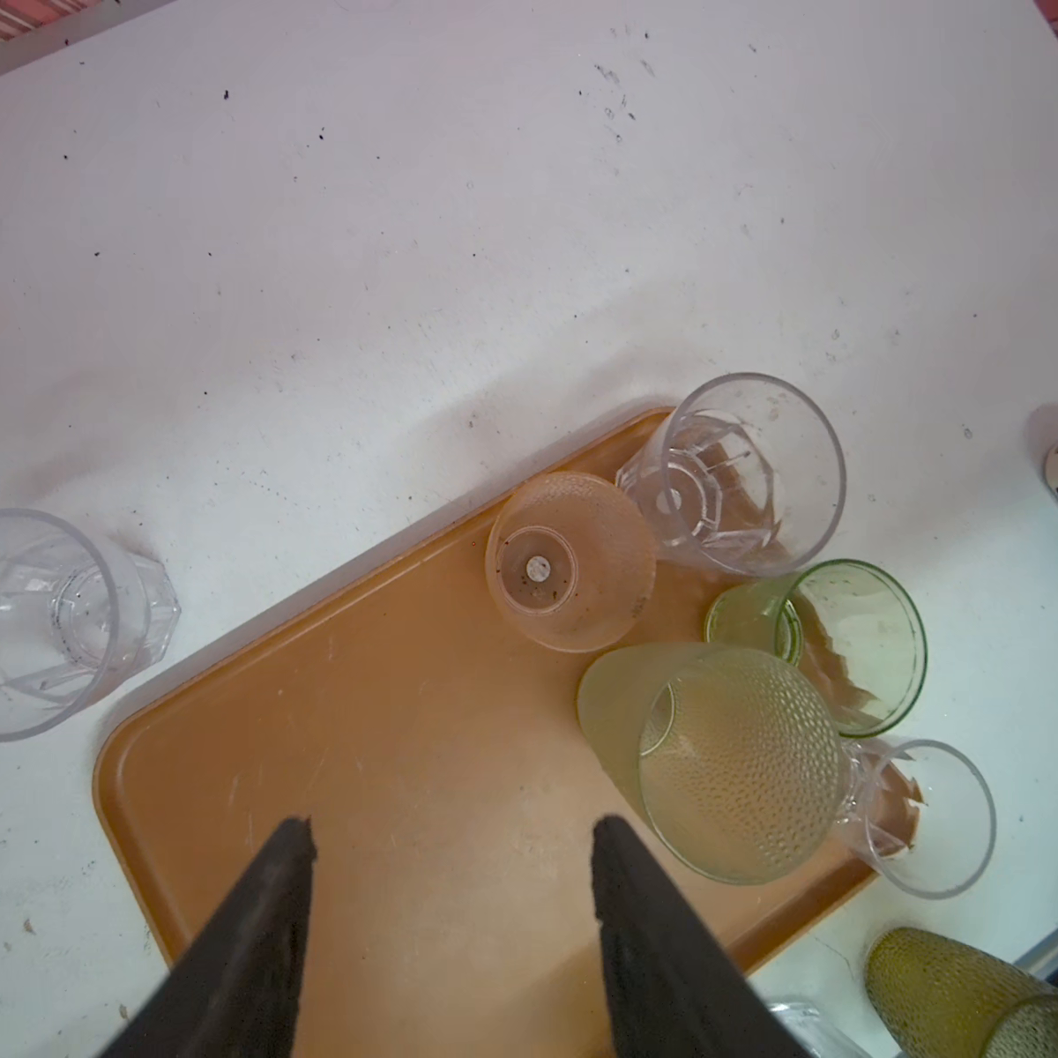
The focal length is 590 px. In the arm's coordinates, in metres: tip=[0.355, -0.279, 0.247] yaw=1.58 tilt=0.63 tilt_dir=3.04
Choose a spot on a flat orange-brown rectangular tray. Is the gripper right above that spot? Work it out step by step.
Flat orange-brown rectangular tray: pixel (379, 733)
Spot straight below the gripper: (410, 695)
Gap right in the picture ≈ -0.017 m
Gap up in the picture ≈ -0.019 m
Picture right, in the arm's axes = (cos(yaw), sin(yaw)) = (cos(1.58), sin(1.58)) = (-0.009, 1.000)
Picture up, in the arm's axes = (-sin(yaw), cos(yaw)) = (-1.000, -0.009)
Move = gap right × picture right + gap up × picture up = -0.017 × (-0.009, 1.000) + (-0.019) × (-1.000, -0.009) = (0.019, -0.017) m
New position = tip + move = (0.355, -0.279) + (0.019, -0.017) = (0.374, -0.296) m
Distance to move = √(0.019² + (-0.017)²) = 0.025 m
Lined up (within 0.02 m)? 0.025 ≥ 0.02, so no
